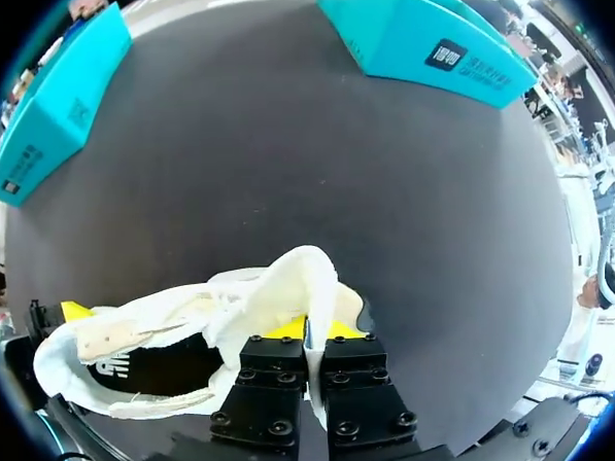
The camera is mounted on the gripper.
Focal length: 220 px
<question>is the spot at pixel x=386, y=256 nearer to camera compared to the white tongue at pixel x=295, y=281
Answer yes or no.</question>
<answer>No.</answer>
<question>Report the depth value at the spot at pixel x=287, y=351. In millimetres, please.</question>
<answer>Approximately 75 millimetres.</answer>
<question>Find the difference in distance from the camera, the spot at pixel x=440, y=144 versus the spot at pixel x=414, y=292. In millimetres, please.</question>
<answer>Approximately 35 millimetres.</answer>
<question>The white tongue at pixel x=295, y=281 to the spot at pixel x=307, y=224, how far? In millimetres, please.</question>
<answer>Approximately 79 millimetres.</answer>
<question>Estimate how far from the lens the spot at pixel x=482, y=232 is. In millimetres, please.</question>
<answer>Approximately 209 millimetres.</answer>
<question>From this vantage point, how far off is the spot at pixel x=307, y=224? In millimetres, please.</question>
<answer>Approximately 185 millimetres.</answer>
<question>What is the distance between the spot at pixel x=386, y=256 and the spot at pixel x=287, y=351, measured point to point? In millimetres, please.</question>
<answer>Approximately 141 millimetres.</answer>
